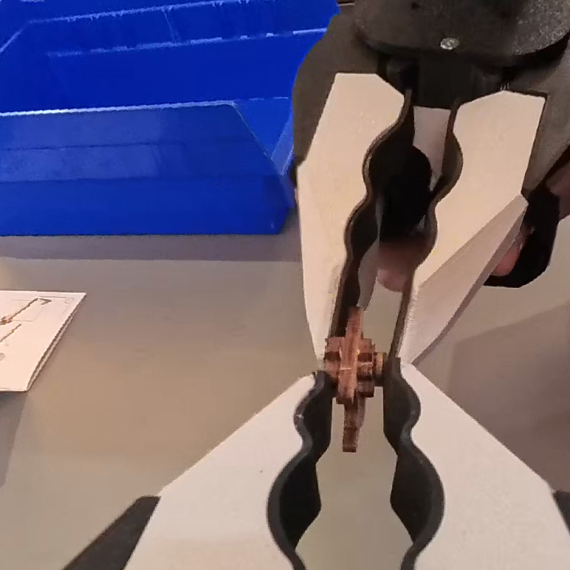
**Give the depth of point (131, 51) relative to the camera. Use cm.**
About 62.0 cm.

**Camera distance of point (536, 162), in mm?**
I'd estimate 176 mm.

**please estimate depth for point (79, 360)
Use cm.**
Estimated at 41.1 cm.

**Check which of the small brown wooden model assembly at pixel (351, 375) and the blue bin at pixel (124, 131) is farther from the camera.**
The farther one is the blue bin.

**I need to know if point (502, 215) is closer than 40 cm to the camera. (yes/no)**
yes

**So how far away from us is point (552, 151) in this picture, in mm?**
Close to 178 mm.

